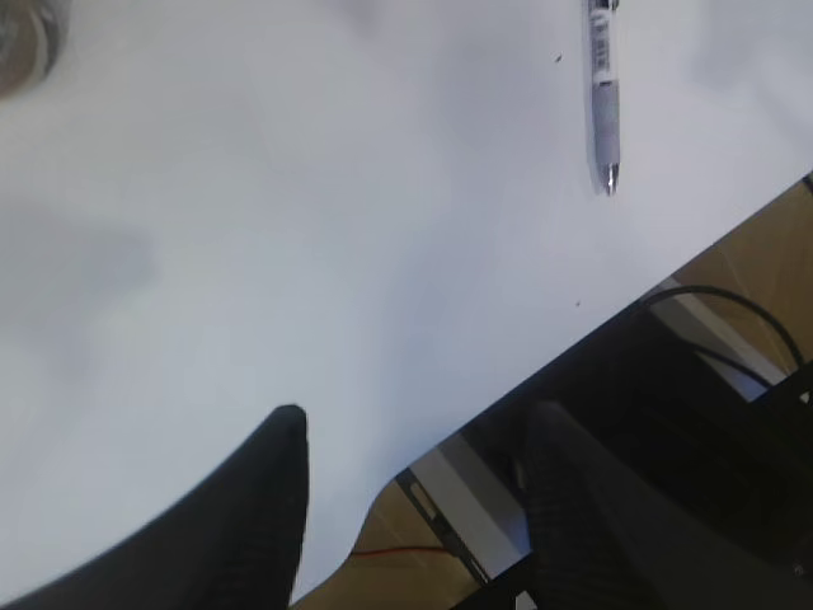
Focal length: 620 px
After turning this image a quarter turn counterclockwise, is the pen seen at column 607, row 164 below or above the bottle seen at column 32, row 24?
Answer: above
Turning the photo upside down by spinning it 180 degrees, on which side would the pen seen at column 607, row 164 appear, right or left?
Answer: left
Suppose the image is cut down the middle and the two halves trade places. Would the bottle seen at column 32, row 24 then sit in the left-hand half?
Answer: no
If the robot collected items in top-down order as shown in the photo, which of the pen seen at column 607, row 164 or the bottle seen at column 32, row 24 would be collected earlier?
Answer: the bottle
